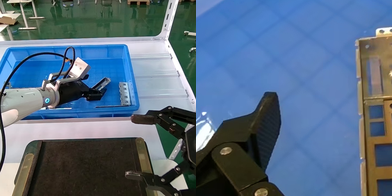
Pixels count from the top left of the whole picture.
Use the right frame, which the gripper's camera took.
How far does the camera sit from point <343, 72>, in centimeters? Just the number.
21.6
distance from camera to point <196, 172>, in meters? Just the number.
0.111
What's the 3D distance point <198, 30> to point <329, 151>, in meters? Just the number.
0.166
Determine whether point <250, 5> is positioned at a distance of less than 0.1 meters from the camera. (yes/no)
No
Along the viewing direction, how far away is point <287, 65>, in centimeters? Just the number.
23.3
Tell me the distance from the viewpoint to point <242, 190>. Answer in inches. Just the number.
3.7
